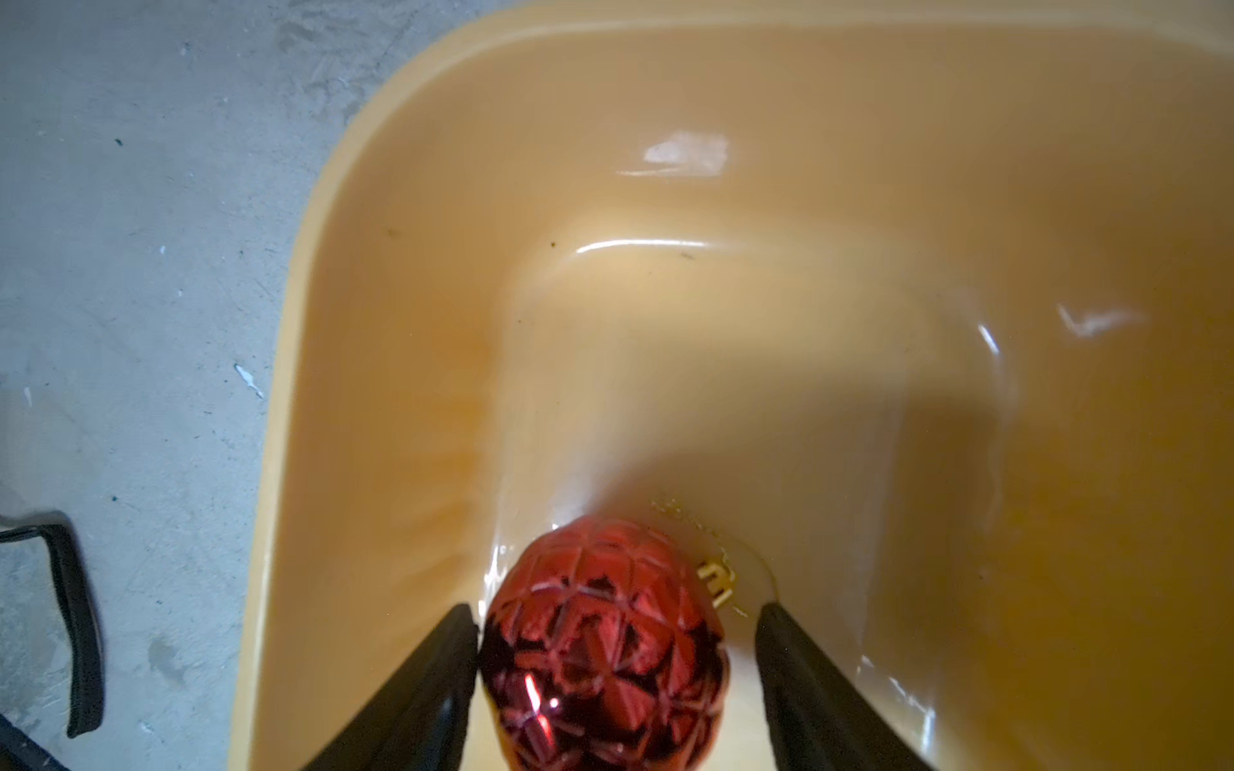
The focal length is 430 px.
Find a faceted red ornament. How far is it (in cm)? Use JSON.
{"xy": [601, 651], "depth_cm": 8.0}
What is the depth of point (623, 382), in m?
0.130
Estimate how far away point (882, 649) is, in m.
0.113
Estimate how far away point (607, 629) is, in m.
0.081
